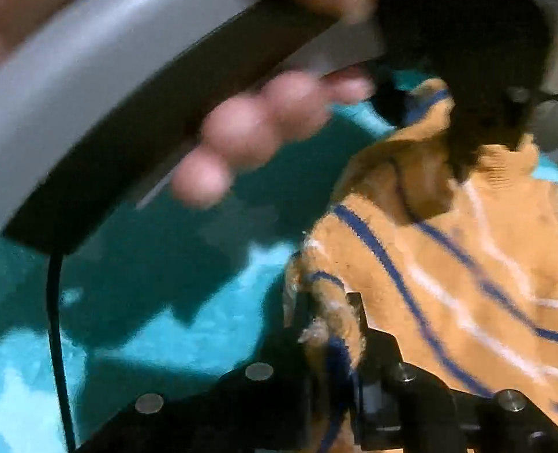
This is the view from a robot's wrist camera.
### depth from camera for the sweater located at (503, 273)
7 in.

### For this image, determine the depth of the point at (471, 240).
7 in.

### Which lies at a shorter distance from the camera: the point at (321, 233) or the point at (97, 251)?
The point at (321, 233).

### Need depth of the point at (185, 358) from the camera.
6 in.

### Can you tell if the point at (422, 242) is closer to the camera than the point at (340, 258)?
No.

